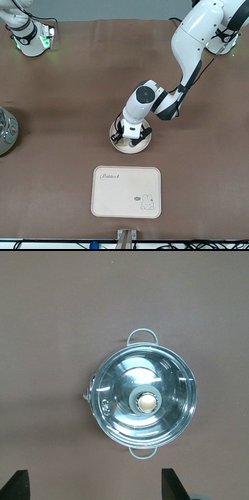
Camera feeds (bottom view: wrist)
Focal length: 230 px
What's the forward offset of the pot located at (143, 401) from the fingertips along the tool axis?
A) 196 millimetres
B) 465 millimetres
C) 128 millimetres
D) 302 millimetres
D)
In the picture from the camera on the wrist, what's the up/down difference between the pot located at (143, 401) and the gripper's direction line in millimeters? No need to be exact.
up: 3 millimetres
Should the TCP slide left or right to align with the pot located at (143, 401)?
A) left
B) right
B)
